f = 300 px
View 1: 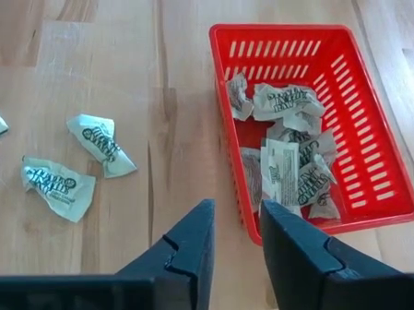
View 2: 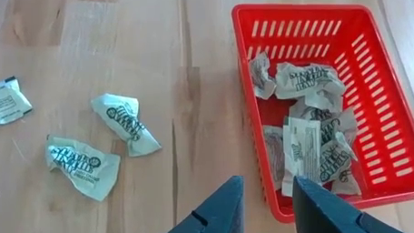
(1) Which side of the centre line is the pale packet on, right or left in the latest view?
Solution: Left.
